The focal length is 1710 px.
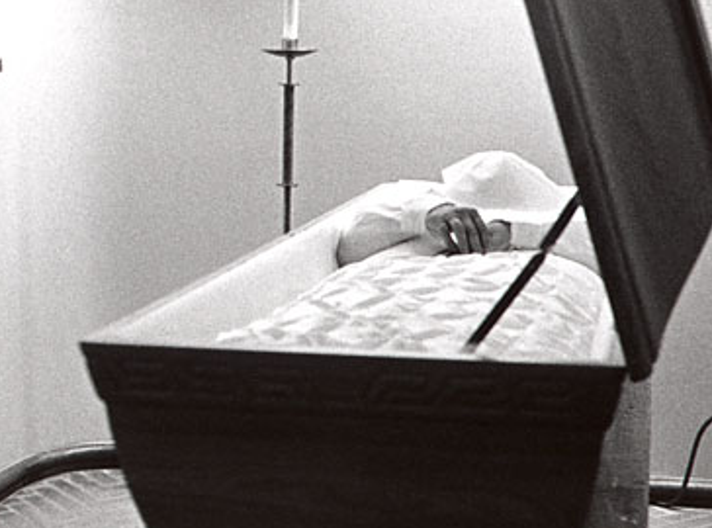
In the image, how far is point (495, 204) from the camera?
4.26 m

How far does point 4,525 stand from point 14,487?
35 cm

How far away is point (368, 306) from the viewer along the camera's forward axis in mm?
2946

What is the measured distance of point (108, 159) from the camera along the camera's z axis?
18.0ft

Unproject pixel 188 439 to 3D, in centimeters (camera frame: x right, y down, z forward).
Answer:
(-22, 23, 219)

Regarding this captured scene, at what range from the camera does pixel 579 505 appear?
2145 millimetres

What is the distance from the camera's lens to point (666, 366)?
5.47 metres

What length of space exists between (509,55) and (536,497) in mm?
3446

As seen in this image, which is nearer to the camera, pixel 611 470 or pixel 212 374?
pixel 212 374

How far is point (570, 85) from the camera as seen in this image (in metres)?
1.95

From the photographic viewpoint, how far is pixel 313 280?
3.59 meters

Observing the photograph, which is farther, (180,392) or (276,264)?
(276,264)

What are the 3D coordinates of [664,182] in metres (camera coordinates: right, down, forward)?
(0.43, -0.11, 2.39)

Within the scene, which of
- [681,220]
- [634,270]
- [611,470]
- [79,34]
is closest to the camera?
[634,270]

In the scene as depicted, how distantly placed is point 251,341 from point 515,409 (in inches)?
15.8

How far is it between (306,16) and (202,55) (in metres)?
0.36

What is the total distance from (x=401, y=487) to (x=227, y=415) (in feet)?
0.78

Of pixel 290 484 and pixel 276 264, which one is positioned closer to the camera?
pixel 290 484

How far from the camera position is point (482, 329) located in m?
2.31

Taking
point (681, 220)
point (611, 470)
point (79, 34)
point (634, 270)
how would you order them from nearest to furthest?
point (634, 270) → point (681, 220) → point (611, 470) → point (79, 34)

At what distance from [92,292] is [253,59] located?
3.01 feet

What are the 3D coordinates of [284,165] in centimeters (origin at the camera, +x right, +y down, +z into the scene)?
(-21, -29, 510)

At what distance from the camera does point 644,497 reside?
10.1 ft
